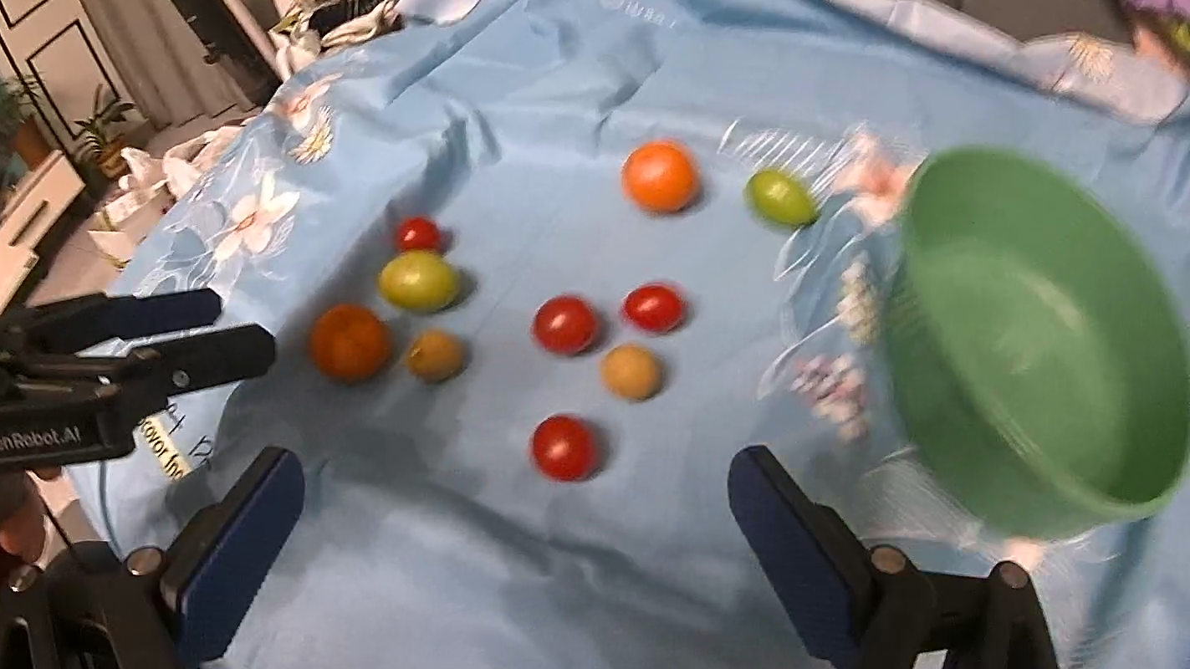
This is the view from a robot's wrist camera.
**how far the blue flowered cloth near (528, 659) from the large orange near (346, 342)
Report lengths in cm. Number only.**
17

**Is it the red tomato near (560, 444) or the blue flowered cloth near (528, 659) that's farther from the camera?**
red tomato

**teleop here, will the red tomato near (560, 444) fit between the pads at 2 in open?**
Yes.

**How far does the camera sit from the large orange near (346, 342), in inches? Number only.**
10

